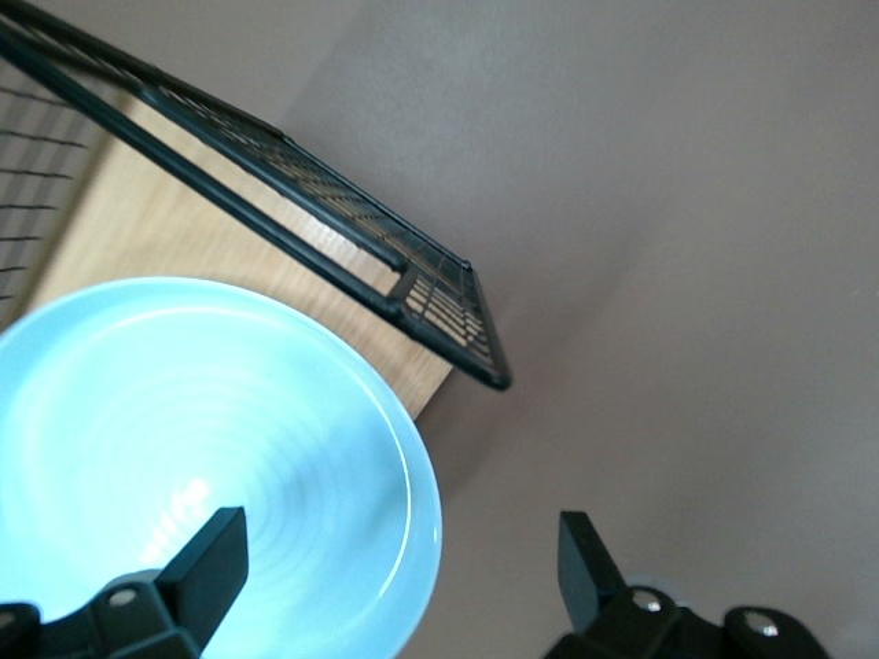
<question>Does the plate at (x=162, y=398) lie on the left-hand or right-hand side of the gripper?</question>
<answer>Left.</answer>
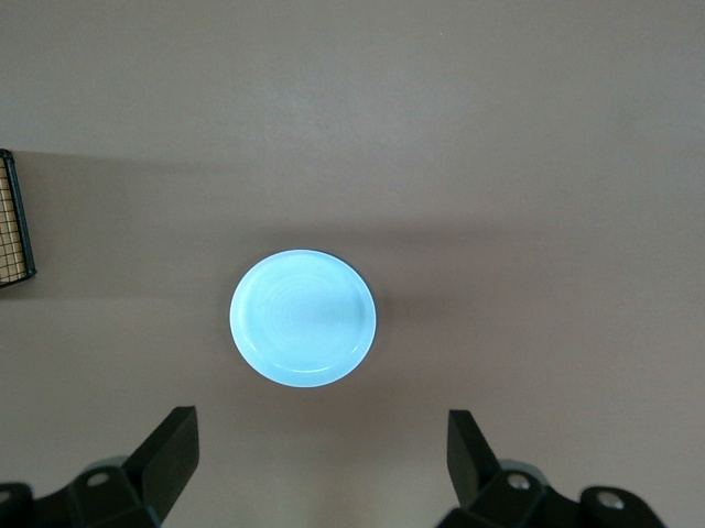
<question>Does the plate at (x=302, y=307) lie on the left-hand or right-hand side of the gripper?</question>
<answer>Left.</answer>
